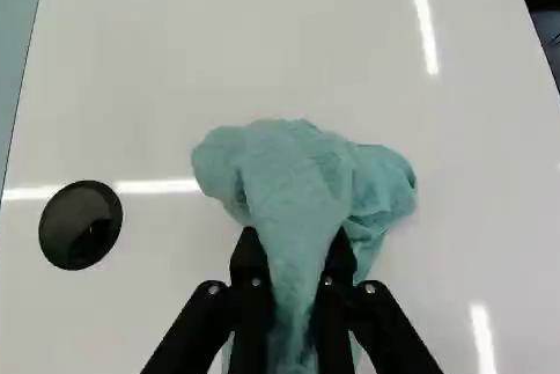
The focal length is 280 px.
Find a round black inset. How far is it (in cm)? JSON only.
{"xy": [82, 218], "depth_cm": 26.4}
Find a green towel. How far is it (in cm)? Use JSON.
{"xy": [290, 180], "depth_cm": 14.8}
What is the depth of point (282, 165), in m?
0.152
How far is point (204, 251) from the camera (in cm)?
25.8
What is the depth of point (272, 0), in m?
0.331
